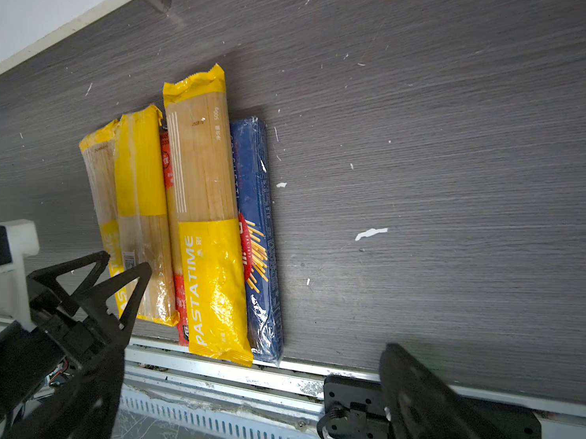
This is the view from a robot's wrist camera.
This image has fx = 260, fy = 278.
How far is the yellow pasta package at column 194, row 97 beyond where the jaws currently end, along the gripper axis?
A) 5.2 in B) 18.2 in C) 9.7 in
C
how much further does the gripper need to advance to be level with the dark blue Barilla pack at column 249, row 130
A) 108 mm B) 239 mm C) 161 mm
B
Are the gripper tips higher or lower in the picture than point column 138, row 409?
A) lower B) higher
B
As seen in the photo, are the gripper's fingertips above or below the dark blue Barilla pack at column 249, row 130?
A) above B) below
B
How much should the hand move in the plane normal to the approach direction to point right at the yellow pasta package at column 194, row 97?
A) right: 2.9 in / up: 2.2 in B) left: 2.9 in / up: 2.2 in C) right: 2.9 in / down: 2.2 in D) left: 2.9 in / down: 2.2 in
B
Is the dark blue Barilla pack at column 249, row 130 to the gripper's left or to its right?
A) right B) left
B
